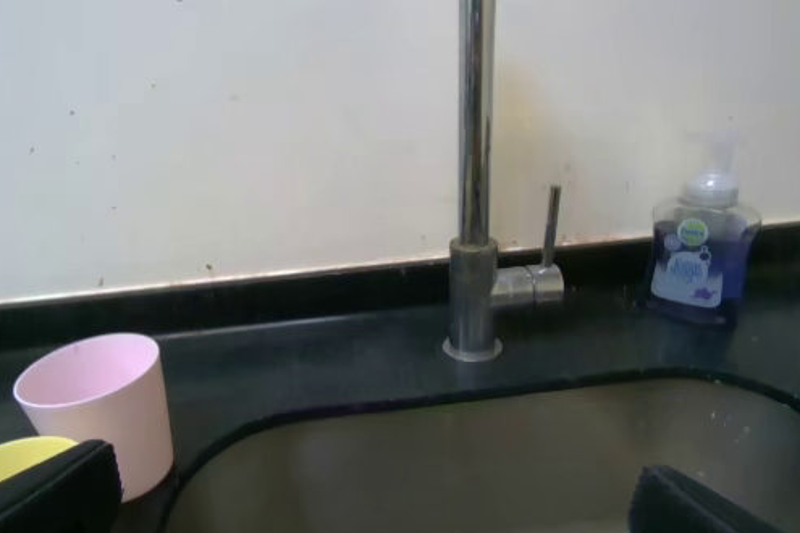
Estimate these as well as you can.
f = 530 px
If pixels are streamed from the bottom row upward, does the tap arrive before the yellow cup? no
Would pulling the tap toward the yellow cup mean dragging it to the left in the image? yes
If the tap tows the yellow cup behind it, which way is the pair heading in the image, left or right? right
With a depth crop keeping only points farther than some threshold, which of the tap or the yellow cup could be kept while the other is removed? the tap
